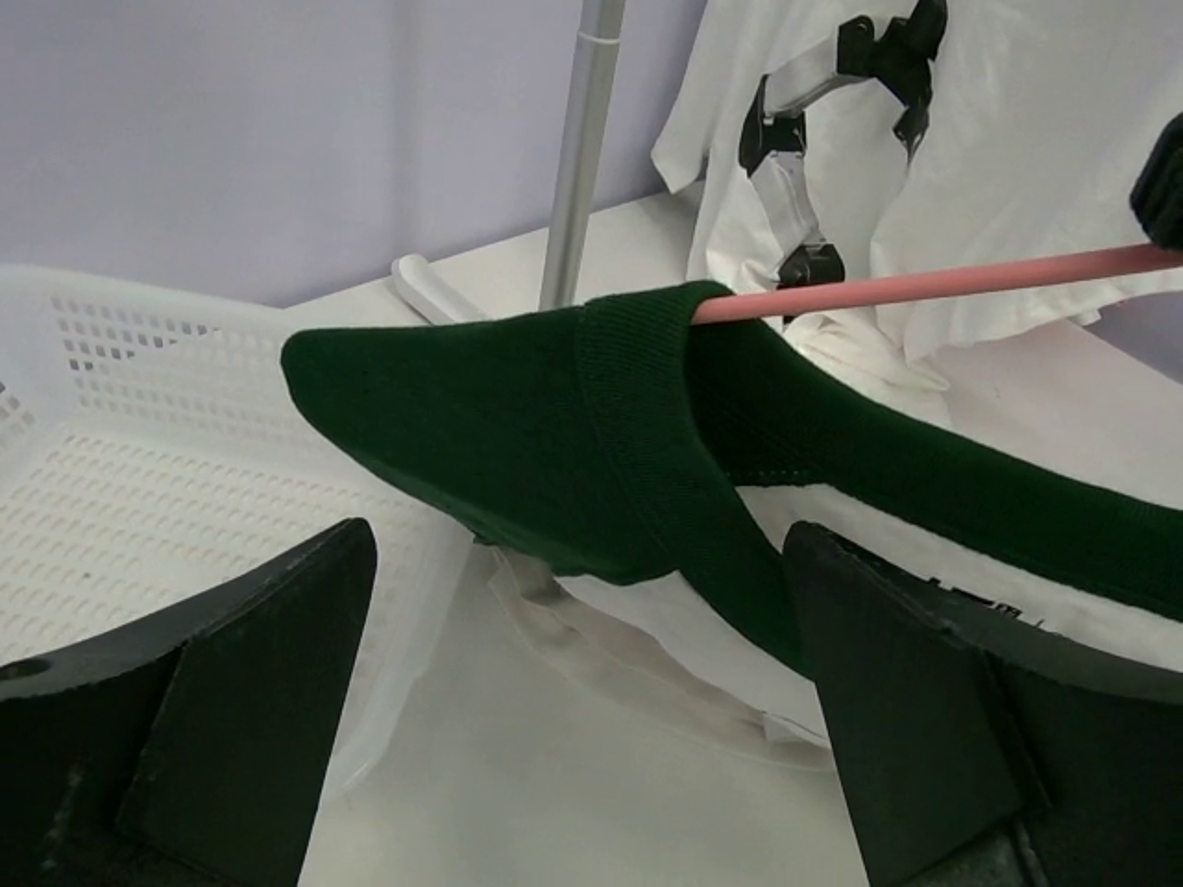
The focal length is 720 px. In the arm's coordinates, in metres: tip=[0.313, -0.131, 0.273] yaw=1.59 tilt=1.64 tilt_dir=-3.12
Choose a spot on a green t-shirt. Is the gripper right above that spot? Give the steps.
Green t-shirt: at (500, 435)
Spot straight below the gripper: (536, 881)
Offset right in the picture: about -0.021 m
Offset up in the picture: about 0.037 m
Picture right, in the arm's axes = (cos(yaw), sin(yaw)) = (cos(1.59), sin(1.59)) = (-0.019, 1.000)
Picture up, in the arm's axes = (-sin(yaw), cos(yaw)) = (-1.000, -0.019)
Move = offset right * picture right + offset up * picture up = -0.021 * (-0.019, 1.000) + 0.037 * (-1.000, -0.019) = (-0.037, -0.022) m
Goal = tip + move = (0.313, -0.131) + (-0.037, -0.022) = (0.276, -0.153) m
Distance to move = sqrt((-0.037)^2 + (-0.022)^2) = 0.043 m
Lined up (within 0.02 m)? 0.043 >= 0.02, so no
